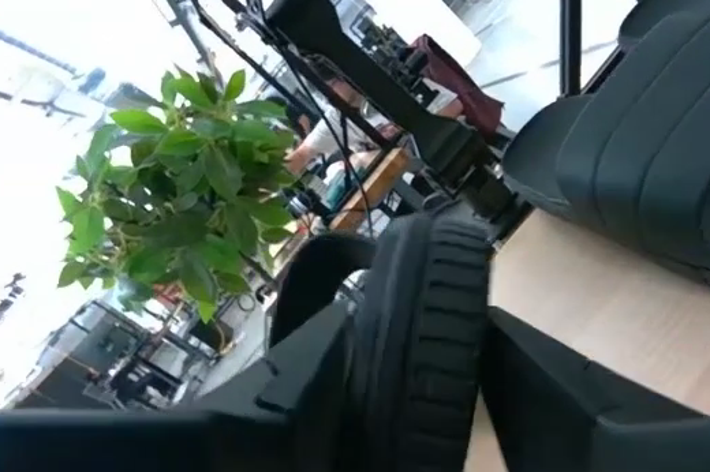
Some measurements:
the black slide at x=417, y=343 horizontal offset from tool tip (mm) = left by 3
